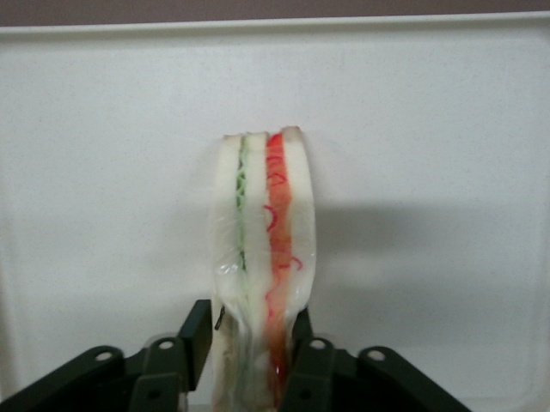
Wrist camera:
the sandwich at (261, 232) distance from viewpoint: 0.149m.
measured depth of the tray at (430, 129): 0.203m.
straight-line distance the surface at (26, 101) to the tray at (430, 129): 0.245m.
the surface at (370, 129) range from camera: 0.203m.
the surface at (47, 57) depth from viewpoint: 0.195m.
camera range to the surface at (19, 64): 0.195m.
